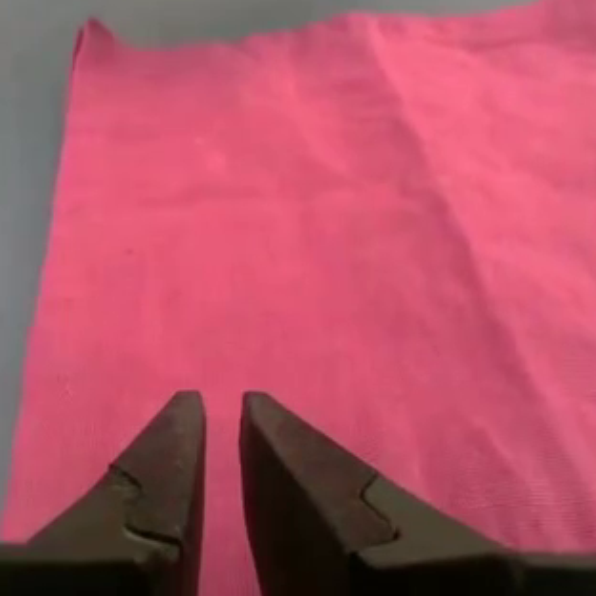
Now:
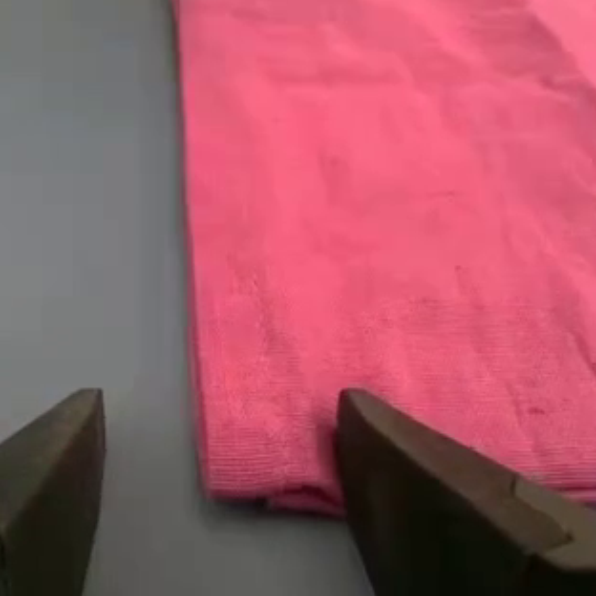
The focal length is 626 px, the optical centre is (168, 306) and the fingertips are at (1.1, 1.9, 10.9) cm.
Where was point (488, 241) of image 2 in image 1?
[311, 373]
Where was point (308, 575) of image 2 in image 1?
out of view
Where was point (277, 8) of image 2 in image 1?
[158, 122]
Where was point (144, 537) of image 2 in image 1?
out of view
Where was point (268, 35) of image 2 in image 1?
[143, 152]
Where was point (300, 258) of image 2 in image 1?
[128, 400]
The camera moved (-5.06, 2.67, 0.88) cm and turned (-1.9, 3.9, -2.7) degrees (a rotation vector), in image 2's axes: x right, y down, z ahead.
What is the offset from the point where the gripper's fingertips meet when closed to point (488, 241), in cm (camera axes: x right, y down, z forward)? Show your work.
In image 1: (311, 373)
Lens distortion: small
Corrected for the turn = (311, 373) rotated by (1.9, -3.9, 2.7) degrees = (264, 357)
Shift in x = 264 - 488 = -224 px
Pixels from centre = 264 - 168 = 96 px
Depth = (focal length * move right - pixels from centre * move ahead) / shift = (626 * (-5.06) - 96 * 0.88) / (-224) = (-3167.56 - 84.48) / (-224) = -3252.04 / (-224) = 14.5 cm
Right of the camera = (x - centre x) * depth / focal length = (488 - 168) * 14.5 / 626 = 7.4 cm
Down from the camera = (y - centre y) * depth / focal length = (241 - 306) * 14.5 / 626 = -1.5 cm
Offset = (right, down, depth) - fingertips = (7.4, -1.5, 14.5) - (1.1, 1.9, 10.9) = (6.3, -3.4, 3.6) cm
Between the fingers? no
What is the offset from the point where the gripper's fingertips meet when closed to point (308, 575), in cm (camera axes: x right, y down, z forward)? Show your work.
In image 1: out of view, so can't triangulate
Estimated depth ≈ 9.9 cm
Right of the camera = (x - centre x) * depth / focal length = (308 - 168) * 9.9 / 626 = 2.2 cm
Down from the camera = (y - centre y) * depth / focal length = (575 - 306) * 9.9 / 626 = 4.3 cm
Offset = (right, down, depth) - fingertips = (2.2, 4.3, 9.9) - (1.1, 1.9, 10.9) = (1.1, 2.4, -1.0) cm
Between the fingers? no
